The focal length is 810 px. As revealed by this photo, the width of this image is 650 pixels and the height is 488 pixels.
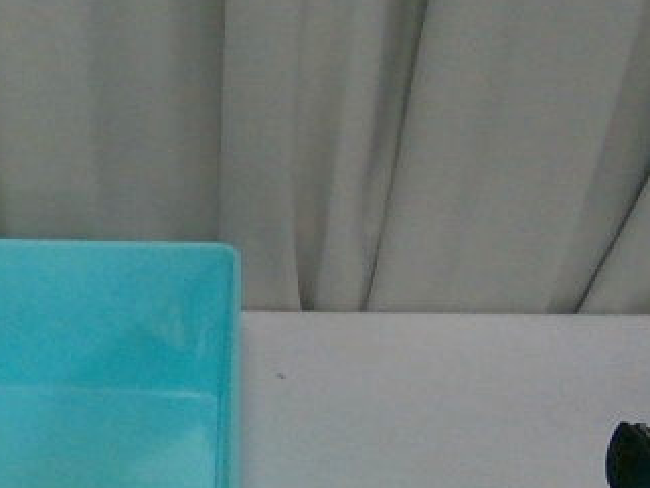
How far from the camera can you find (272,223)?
51.6 centimetres

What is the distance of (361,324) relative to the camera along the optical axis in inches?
22.39

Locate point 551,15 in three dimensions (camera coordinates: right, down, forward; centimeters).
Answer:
(12.4, -12.7, 47.2)

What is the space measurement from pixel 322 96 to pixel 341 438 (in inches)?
7.81

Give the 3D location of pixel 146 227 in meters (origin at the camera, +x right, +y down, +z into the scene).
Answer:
(-0.116, -0.011, 0.520)

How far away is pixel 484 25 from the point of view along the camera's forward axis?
46.7 cm

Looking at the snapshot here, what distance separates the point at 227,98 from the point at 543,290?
0.265 metres

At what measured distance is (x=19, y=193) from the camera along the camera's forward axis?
486 mm

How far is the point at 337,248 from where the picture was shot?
54.1cm

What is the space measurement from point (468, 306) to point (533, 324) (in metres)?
0.046

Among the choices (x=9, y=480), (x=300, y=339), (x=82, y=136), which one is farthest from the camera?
(x=300, y=339)

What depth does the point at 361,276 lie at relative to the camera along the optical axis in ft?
1.843

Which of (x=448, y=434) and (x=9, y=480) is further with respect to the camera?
(x=448, y=434)

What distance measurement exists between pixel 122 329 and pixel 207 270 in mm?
63

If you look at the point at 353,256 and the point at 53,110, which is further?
the point at 353,256

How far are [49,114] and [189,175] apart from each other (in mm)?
95

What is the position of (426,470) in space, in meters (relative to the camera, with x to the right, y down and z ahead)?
(0.055, 0.124, 0.454)

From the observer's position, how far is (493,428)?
0.493 meters

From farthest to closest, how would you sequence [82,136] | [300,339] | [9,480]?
[300,339] > [82,136] > [9,480]

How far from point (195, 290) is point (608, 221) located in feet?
0.961

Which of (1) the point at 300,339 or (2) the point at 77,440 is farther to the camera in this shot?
(1) the point at 300,339

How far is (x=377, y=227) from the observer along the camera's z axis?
0.544 m

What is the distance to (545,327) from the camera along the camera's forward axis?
59.2 cm
